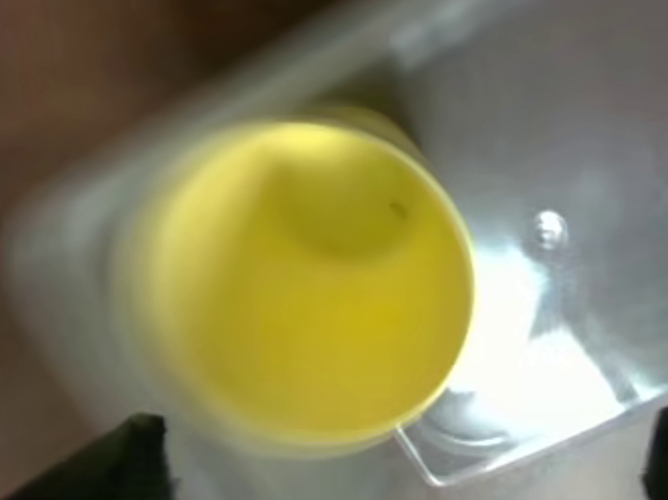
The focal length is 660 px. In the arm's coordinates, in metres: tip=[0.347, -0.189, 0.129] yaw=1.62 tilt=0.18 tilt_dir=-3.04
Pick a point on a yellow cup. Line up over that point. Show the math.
Yellow cup: at (297, 273)
Going straight down, the gripper lands at: (397, 205)
Offset right in the image ≈ -0.032 m
Offset up in the image ≈ -0.020 m
Image right, in the arm's axes = (cos(yaw), sin(yaw)) = (cos(1.62), sin(1.62)) = (-0.049, 0.999)
Image up, in the arm's axes = (-sin(yaw), cos(yaw)) = (-0.999, -0.049)
Move = offset right × image right + offset up × image up = -0.032 × (-0.049, 0.999) + (-0.020) × (-0.999, -0.049) = (0.022, -0.031) m
New position = tip + move = (0.347, -0.189) + (0.022, -0.031) = (0.369, -0.220) m
Length of the move = √(0.022² + (-0.031)²) = 0.038 m
Lined up before the move (within 0.02 m)? 0.038 ≥ 0.02, so no
